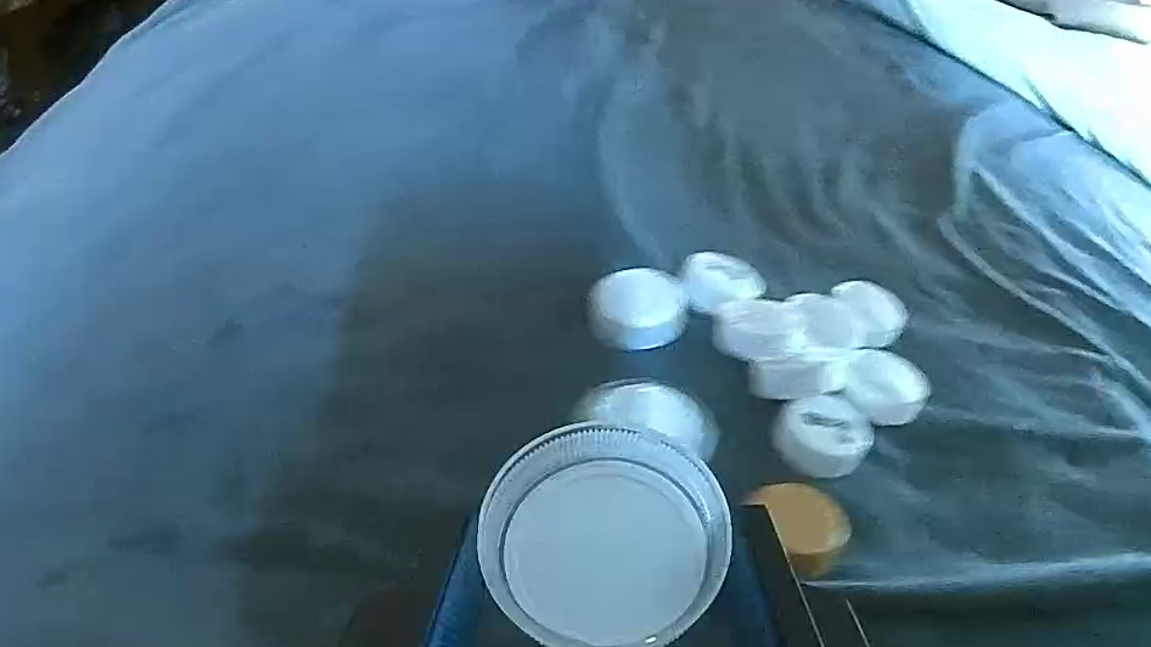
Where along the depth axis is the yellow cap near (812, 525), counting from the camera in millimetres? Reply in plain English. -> The camera is 200 mm from the yellow cap near (812, 525).
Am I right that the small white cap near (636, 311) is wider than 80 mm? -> no
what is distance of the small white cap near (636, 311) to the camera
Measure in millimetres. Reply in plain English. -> About 263 mm from the camera.
